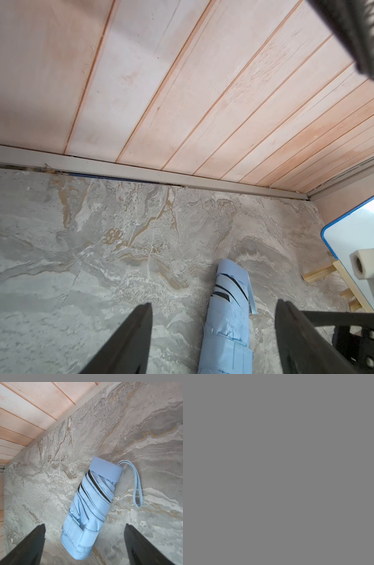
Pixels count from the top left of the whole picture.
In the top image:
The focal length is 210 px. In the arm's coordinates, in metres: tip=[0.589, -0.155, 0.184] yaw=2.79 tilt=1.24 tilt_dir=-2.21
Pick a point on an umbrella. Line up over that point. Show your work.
Umbrella: at (228, 323)
Going straight down, the gripper lands at: (102, 339)
Offset right in the image ≈ 0.131 m
Offset up in the image ≈ 0.019 m
Image right, in the arm's axes = (cos(yaw), sin(yaw)) = (cos(2.79), sin(2.79)) = (-0.939, 0.344)
Image up, in the arm's axes = (-sin(yaw), cos(yaw)) = (-0.344, -0.939)
Move = offset right × image right + offset up × image up = 0.131 × (-0.939, 0.344) + 0.019 × (-0.344, -0.939) = (-0.130, 0.027) m
Target = tip + move = (0.589, -0.155) + (-0.130, 0.027) = (0.459, -0.128) m
Distance to move = √((-0.130)² + 0.027²) = 0.133 m
Lined up before the move (within 0.02 m)? 0.133 ≥ 0.02, so no
